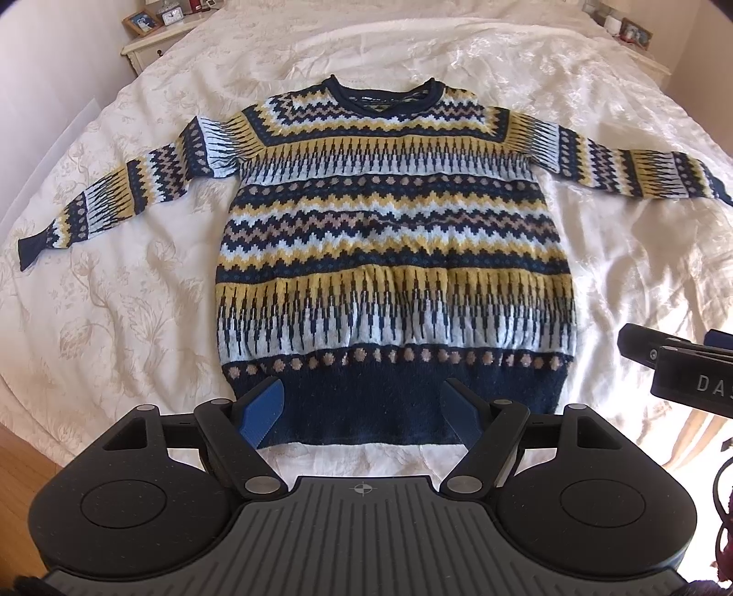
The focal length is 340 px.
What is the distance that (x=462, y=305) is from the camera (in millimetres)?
319

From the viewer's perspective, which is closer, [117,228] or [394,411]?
[394,411]

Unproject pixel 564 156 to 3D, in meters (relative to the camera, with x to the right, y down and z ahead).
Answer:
(0.293, -0.224, 0.403)

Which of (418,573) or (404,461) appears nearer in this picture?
(418,573)

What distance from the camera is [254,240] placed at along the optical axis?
354mm

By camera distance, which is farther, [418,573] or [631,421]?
[631,421]

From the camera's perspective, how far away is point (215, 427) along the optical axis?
0.268ft

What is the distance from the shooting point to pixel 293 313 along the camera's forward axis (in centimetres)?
31.4

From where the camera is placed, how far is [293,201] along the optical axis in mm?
376

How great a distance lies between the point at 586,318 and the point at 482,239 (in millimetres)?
145

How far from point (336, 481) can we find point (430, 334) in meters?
0.24

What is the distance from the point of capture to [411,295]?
0.32 metres

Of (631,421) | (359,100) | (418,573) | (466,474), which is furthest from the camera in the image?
(359,100)

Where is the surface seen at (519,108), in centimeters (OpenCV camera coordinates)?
(26.3, -33.9, 46.5)

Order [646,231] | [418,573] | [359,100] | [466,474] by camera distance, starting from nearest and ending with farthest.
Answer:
1. [418,573]
2. [466,474]
3. [646,231]
4. [359,100]

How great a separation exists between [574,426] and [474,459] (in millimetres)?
33

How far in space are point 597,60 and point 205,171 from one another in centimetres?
111.4

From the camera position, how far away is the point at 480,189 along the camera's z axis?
37.4cm

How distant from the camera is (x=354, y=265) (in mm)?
339

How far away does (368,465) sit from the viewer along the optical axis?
279 mm

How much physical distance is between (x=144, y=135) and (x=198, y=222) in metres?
0.27

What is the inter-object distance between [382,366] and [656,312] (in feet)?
1.10

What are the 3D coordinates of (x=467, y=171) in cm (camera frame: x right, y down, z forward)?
(12.9, -17.3, 39.2)
